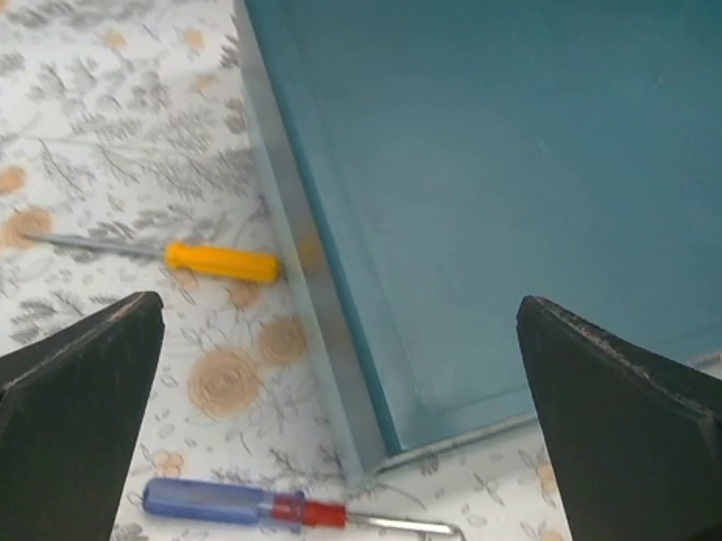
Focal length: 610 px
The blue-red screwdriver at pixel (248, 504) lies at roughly 0.31 m from the camera.
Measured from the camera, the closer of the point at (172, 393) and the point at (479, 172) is the point at (479, 172).
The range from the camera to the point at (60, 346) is 0.10 m.
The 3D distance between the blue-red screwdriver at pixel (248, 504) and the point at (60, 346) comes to 0.23 m.
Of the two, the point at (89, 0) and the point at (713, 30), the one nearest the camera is the point at (713, 30).
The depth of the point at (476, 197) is 0.23 m.
